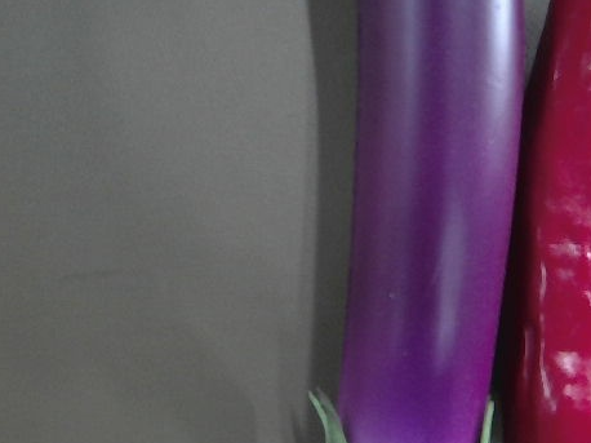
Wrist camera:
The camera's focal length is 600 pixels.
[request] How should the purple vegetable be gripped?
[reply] Gently around the middle, without bruising it.
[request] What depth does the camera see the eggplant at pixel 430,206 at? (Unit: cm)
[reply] 13.7 cm
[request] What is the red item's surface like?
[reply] It is glossy and slightly bumpy, with bright, uneven highlights.
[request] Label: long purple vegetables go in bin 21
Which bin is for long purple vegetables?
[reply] Bin 21
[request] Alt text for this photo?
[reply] A long purple eggplant lies beside a shiny red item on a plain grey surface.
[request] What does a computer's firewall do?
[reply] It monitors network traffic and blocks connections that its rules don't allow.
